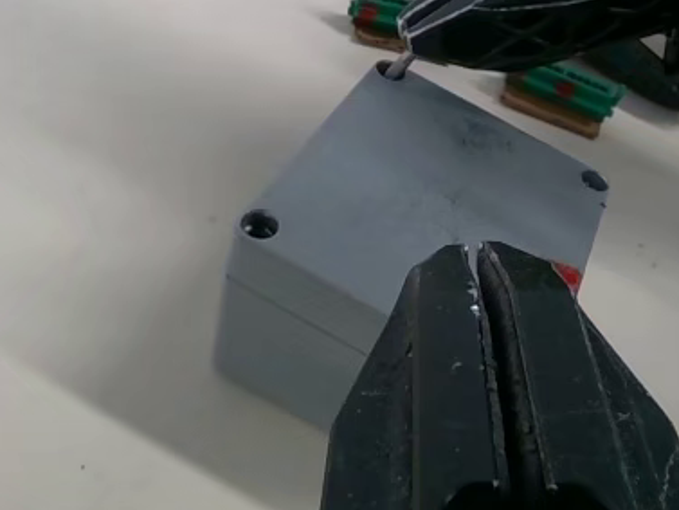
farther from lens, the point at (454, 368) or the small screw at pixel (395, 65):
small screw at pixel (395, 65)
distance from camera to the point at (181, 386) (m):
0.182
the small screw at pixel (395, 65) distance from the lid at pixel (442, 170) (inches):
1.4
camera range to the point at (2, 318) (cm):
18.4
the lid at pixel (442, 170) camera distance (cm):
16.9
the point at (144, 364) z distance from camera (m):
0.183
